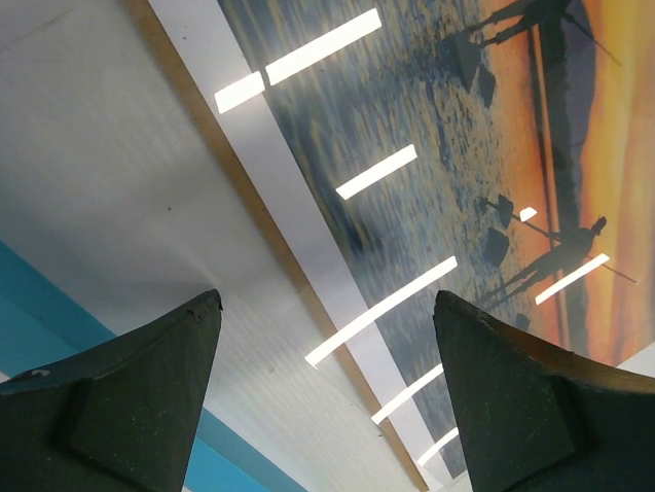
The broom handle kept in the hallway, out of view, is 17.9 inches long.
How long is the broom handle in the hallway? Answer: The broom handle in the hallway is 17.9 inches long.
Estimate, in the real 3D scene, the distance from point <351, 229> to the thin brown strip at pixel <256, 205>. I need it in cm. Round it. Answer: 4
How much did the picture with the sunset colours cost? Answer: Can't tell from the photo.
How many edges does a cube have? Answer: Twelve edges.
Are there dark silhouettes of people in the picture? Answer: Yes, the picture shows dark silhouettes of people.
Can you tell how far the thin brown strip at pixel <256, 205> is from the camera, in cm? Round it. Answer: 14
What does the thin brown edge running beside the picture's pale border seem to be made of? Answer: Wood or something wood-like.
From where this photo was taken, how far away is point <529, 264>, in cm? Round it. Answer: 19
